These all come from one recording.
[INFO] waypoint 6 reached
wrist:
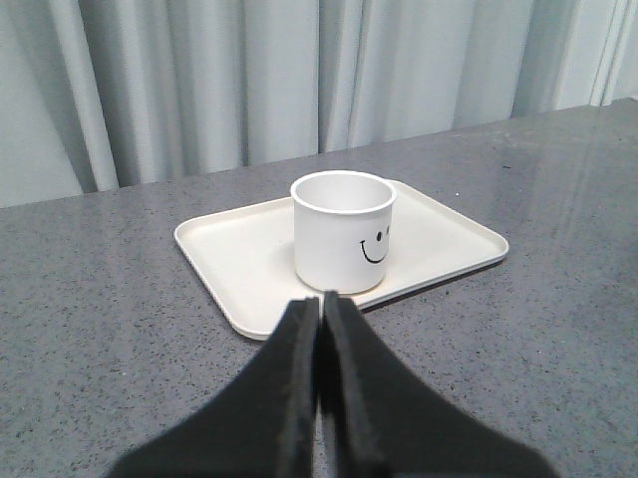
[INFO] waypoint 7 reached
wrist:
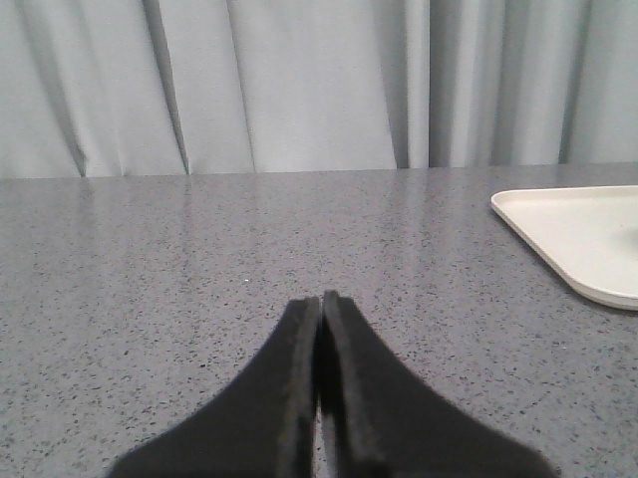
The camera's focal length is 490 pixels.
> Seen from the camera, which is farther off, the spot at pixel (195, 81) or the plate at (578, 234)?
It would be the spot at pixel (195, 81).
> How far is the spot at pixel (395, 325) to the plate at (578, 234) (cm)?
It comes to 21.4 cm.
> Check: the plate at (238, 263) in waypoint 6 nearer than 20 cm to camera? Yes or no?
No
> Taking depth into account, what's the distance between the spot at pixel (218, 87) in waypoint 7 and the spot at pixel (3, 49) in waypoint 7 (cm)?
Looks like 25.8 cm.
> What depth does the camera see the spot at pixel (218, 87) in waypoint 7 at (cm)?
Depth: 60.4 cm.
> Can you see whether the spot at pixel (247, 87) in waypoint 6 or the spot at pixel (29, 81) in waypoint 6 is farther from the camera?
The spot at pixel (247, 87) in waypoint 6 is farther.
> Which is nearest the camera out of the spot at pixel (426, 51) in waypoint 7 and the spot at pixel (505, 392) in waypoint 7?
The spot at pixel (505, 392) in waypoint 7 is closer to the camera.
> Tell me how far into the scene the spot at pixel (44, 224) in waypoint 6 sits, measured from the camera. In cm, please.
Around 54.5 cm.
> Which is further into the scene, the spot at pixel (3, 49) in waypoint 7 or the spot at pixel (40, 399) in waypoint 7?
Farther: the spot at pixel (3, 49) in waypoint 7
